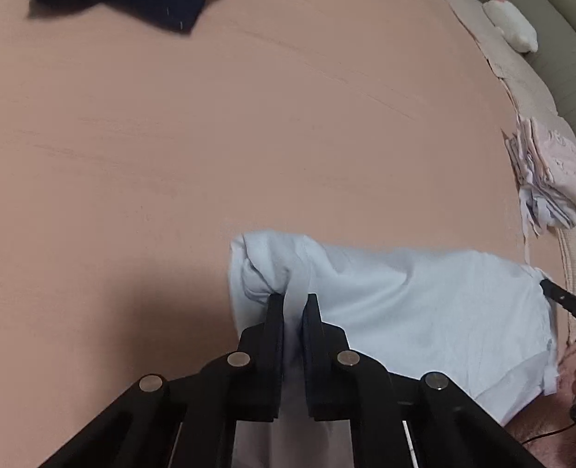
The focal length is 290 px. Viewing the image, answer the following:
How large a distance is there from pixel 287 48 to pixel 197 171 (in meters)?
0.134

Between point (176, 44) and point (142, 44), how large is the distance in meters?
0.024

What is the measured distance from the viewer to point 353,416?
0.061 metres

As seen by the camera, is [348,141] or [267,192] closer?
[267,192]

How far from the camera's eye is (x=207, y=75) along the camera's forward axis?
0.157 m

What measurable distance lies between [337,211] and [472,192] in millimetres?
181

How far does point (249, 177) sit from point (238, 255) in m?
0.042

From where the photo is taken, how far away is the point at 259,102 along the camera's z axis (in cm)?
16.6

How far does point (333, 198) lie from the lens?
6.66 inches

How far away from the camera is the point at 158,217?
4.96 inches

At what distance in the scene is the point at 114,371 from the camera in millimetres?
100

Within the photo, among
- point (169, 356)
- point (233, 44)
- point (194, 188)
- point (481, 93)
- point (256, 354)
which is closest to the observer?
point (256, 354)

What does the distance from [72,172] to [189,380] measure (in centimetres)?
11.6

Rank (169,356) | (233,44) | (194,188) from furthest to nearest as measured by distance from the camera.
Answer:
(233,44)
(194,188)
(169,356)

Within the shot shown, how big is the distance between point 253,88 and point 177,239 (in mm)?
108

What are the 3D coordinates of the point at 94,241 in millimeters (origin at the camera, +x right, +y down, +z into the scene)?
(-89, 3, 110)

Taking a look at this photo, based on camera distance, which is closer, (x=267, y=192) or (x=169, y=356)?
(x=169, y=356)

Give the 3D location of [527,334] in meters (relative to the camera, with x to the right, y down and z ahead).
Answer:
(0.281, 0.119, 0.234)

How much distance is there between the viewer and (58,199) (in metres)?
0.106

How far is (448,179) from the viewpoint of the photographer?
9.13 inches

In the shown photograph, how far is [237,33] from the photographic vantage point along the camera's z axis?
17.7 centimetres

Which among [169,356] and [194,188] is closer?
[169,356]

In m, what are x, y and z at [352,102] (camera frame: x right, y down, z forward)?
(0.049, -0.101, 0.202)
